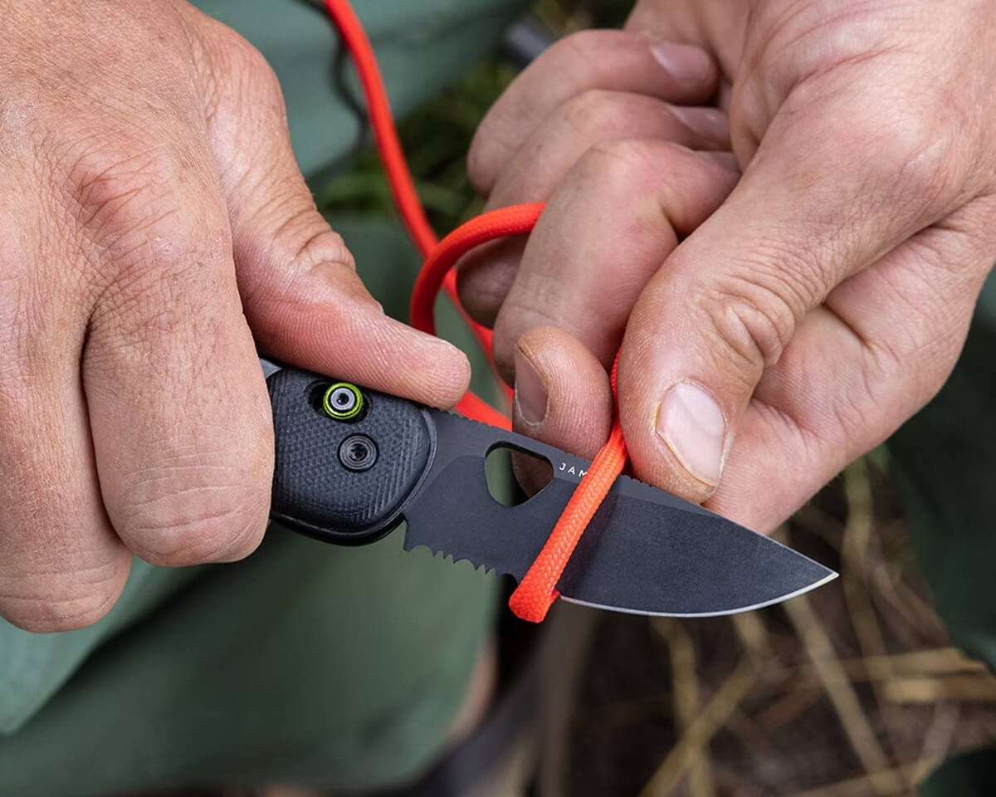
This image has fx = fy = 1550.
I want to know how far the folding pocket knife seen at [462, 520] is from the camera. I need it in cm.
22.8 centimeters
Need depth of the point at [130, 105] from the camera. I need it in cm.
21.0 centimeters
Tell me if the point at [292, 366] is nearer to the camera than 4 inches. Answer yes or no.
no
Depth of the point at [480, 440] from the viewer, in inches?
9.0 inches
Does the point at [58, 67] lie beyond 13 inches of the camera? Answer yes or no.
no
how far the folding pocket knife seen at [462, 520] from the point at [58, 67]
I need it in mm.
84 millimeters
